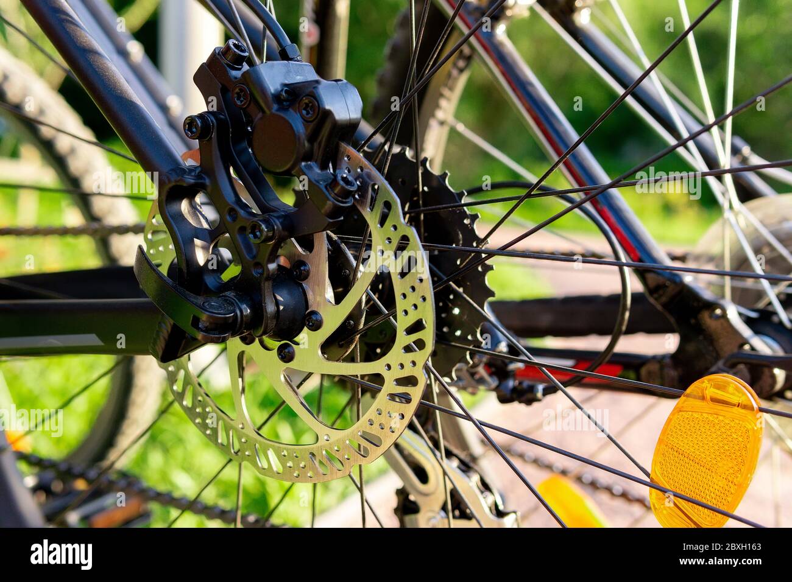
Along its longest axis, the sprocket cog at pixel (444, 260) measures 120 mm.
The bicycle spoke at pixel (570, 455) and the sprocket cog at pixel (444, 260) differ in depth, and the closer of them is the bicycle spoke.
A ruler laid along the orange reflector at pixel (707, 452) would read about 72 mm.
The disc brake rotor at pixel (317, 346) is roughly 152 mm across.
